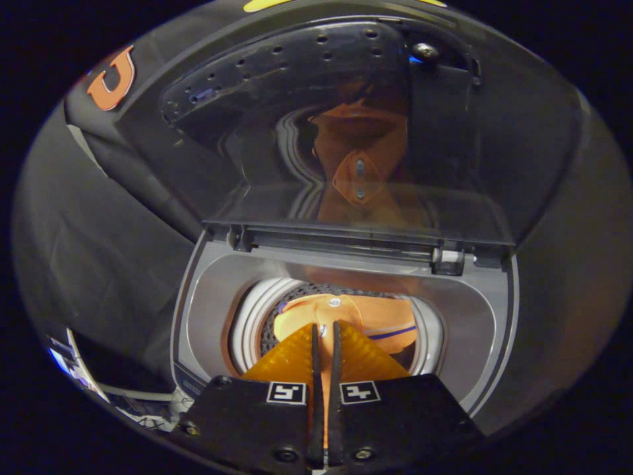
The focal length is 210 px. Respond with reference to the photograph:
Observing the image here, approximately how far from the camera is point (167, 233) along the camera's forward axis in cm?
78.6

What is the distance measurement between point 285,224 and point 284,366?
17.0 cm

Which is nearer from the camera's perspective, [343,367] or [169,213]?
[343,367]

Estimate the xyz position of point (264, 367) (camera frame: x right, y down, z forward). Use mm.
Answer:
(-26, 70, 80)

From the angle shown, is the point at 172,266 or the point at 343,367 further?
the point at 172,266

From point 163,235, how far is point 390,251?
3.146 ft

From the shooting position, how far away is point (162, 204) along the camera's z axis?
708 mm

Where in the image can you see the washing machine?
[494,317]

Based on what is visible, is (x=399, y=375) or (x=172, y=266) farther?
(x=172, y=266)

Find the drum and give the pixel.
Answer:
[253, 317]

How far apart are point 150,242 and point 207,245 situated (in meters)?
0.76

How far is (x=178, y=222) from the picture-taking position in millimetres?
798

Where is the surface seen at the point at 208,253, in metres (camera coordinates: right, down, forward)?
(-0.149, 0.025, 0.265)

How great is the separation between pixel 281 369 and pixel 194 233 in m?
0.97

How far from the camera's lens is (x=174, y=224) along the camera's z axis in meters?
0.80

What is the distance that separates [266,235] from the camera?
0.25 metres

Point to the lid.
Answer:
(355, 132)

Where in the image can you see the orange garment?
(355,313)

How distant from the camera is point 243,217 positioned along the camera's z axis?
255mm

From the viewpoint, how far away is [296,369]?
8.1 centimetres

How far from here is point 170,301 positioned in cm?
95.4
